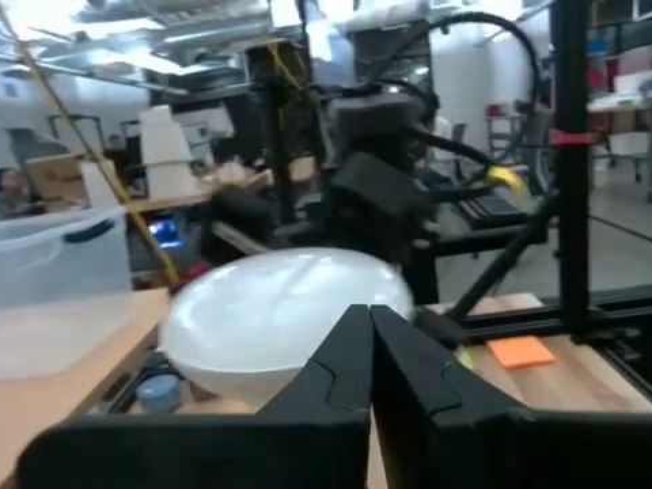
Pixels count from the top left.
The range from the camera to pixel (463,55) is 436 cm.
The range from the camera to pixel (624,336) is 62 cm.
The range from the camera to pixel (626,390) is 50 cm.
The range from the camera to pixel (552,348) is 61 cm.
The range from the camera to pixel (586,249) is 60 cm.
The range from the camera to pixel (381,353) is 8 cm.
